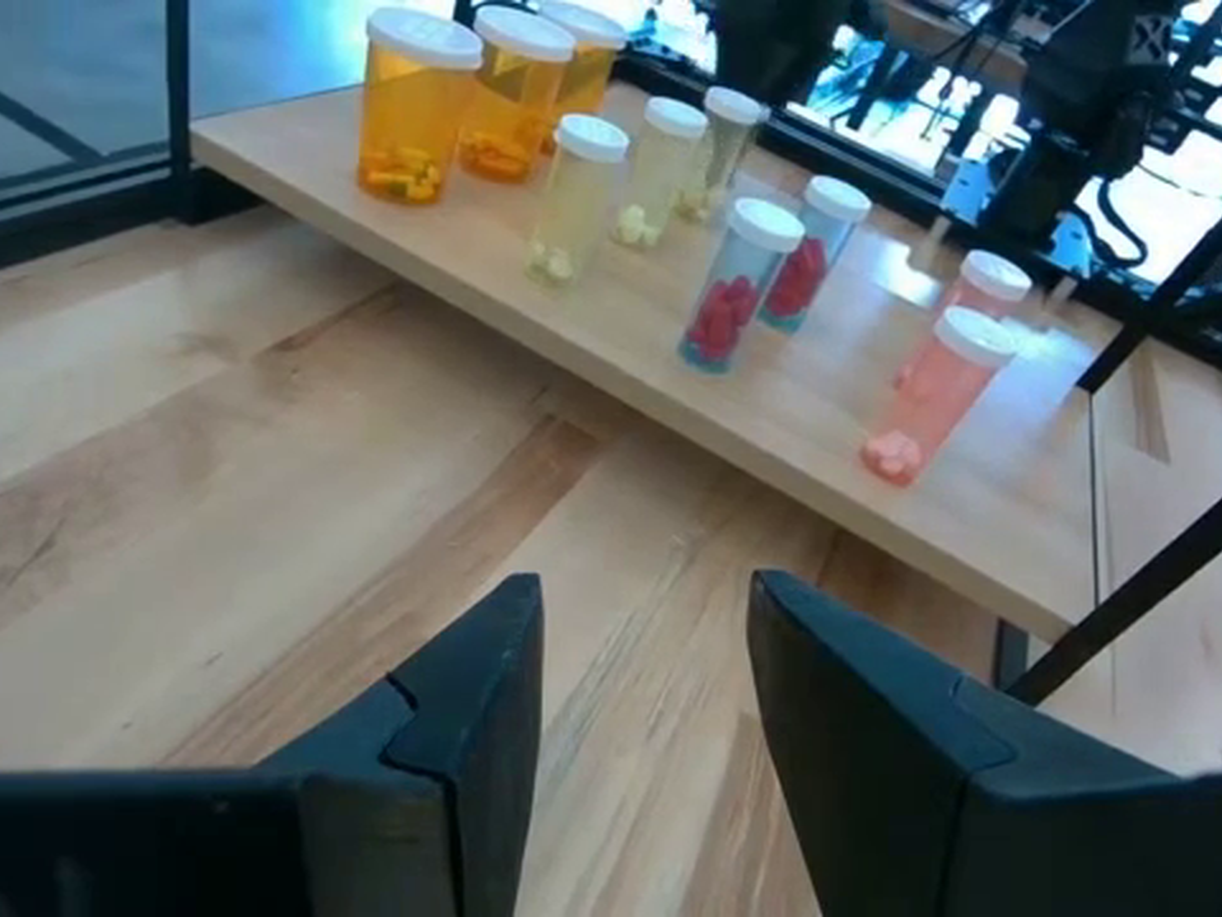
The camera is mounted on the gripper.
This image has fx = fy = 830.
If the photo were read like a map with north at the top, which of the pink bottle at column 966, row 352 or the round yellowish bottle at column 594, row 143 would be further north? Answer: The round yellowish bottle
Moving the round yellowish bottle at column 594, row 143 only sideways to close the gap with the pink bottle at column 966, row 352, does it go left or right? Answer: Right
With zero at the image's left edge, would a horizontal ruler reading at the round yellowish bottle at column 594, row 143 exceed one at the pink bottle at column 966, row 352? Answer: No
